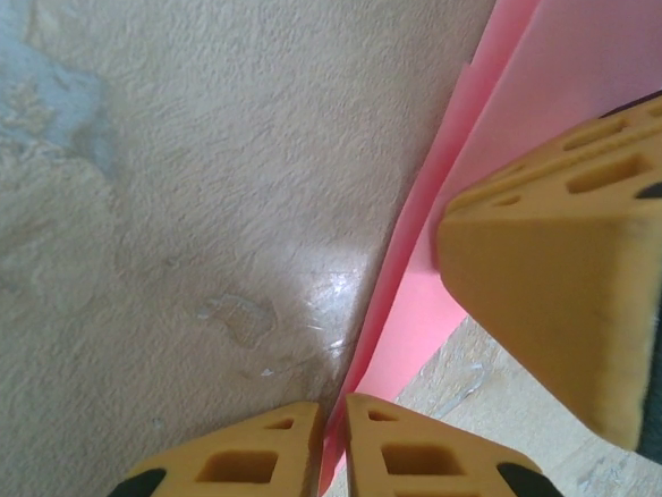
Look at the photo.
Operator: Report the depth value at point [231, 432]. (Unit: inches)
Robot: Approx. 2.9 in
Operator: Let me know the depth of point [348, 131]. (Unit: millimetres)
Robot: Approx. 78 mm
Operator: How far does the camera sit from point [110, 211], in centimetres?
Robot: Approx. 6.3 cm
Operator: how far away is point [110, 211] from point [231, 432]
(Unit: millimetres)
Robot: Approx. 41 mm
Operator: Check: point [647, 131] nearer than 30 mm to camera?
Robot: No
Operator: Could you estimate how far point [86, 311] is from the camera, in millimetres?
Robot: Approx. 64 mm
